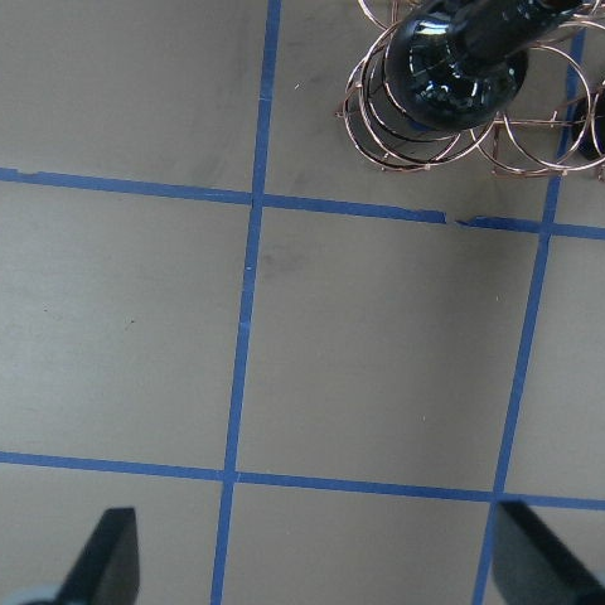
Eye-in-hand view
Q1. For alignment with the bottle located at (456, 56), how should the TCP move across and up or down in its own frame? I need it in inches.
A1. right by 3.0 inches and up by 6.5 inches

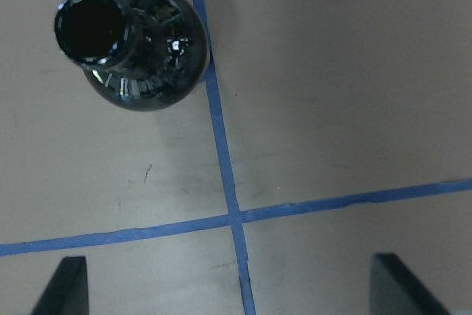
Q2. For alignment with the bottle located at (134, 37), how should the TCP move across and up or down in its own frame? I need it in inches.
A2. left by 1.3 inches and up by 3.1 inches

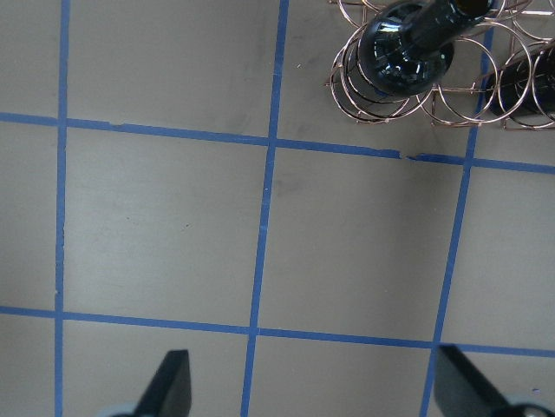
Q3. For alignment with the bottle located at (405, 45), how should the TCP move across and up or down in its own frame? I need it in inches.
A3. right by 3.0 inches and up by 6.3 inches

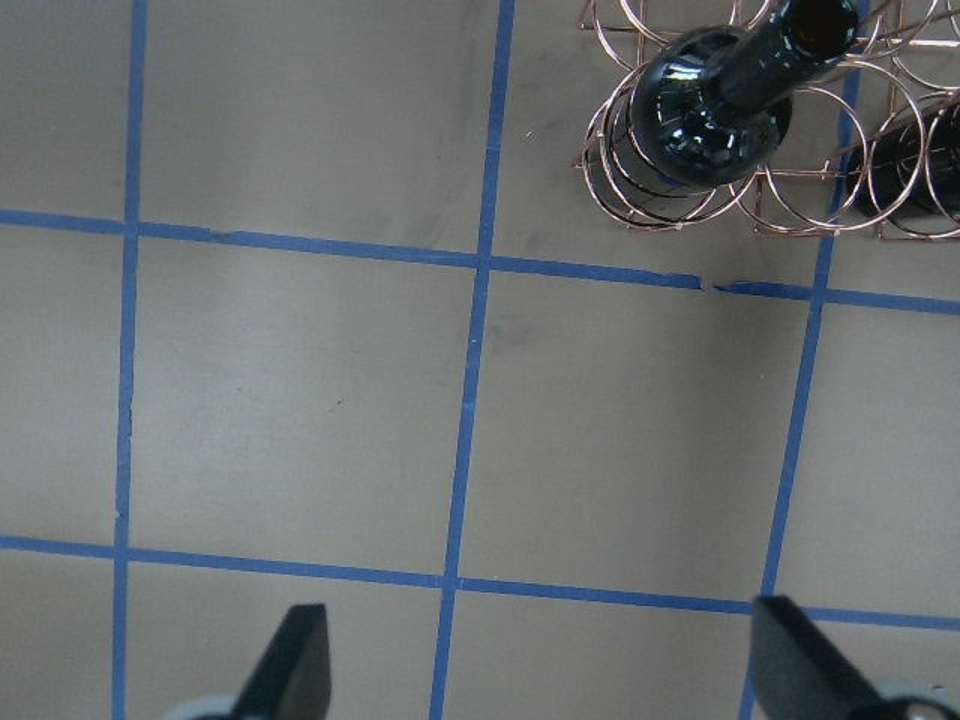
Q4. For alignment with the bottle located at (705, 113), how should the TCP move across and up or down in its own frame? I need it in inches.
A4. right by 3.2 inches and up by 5.9 inches

